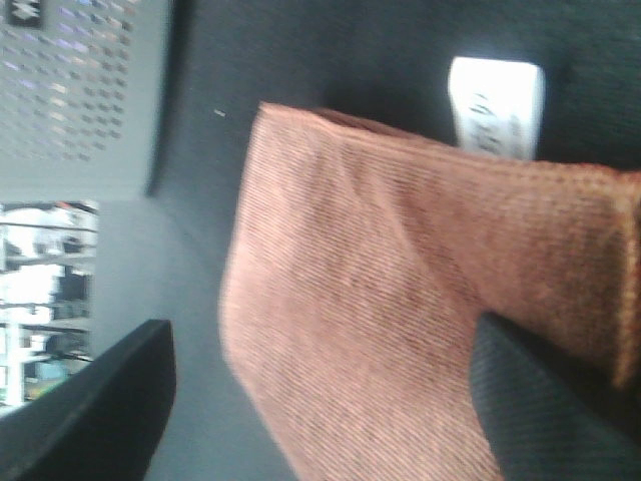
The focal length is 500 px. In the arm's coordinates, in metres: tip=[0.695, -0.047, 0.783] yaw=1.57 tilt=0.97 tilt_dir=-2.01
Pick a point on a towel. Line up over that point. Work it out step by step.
Towel: pixel (391, 302)
Spot straight below the gripper: (405, 336)
Gap right in the picture ≈ -0.006 m
Gap up in the picture ≈ 0.008 m
Picture right, in the arm's axes = (cos(yaw), sin(yaw)) = (cos(1.57), sin(1.57)) = (0.001, 1.000)
Picture up, in the arm's axes = (-sin(yaw), cos(yaw)) = (-1.000, 0.001)
Move = gap right × picture right + gap up × picture up = -0.006 × (0.001, 1.000) + 0.008 × (-1.000, 0.001) = (-0.008, -0.006) m
New position = tip + move = (0.695, -0.047) + (-0.008, -0.006) = (0.687, -0.053) m
Distance to move = √((-0.008)² + (-0.006)²) = 0.010 m
Lined up already (within 0.02 m)? 0.010 < 0.02, so yes
